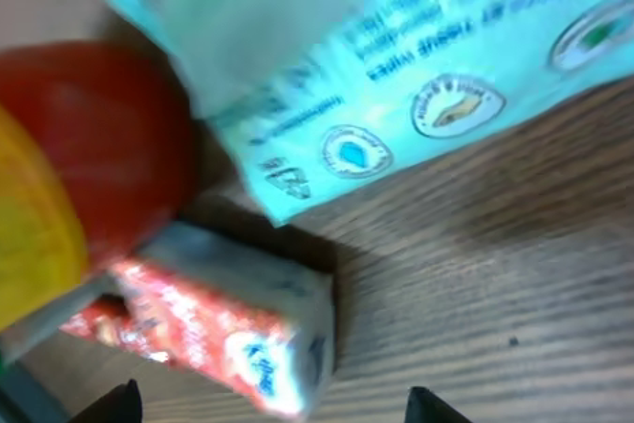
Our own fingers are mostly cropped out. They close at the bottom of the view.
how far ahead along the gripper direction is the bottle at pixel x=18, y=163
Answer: 17 mm
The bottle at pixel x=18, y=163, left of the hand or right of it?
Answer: left
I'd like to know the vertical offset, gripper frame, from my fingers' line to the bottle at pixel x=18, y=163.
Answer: 49 mm up
